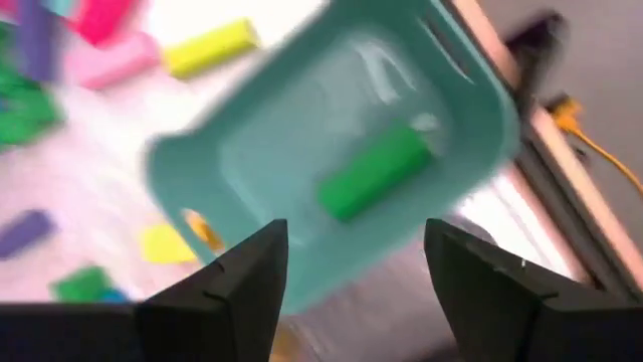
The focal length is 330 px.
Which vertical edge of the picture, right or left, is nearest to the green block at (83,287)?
left
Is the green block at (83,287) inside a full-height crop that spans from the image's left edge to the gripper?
yes
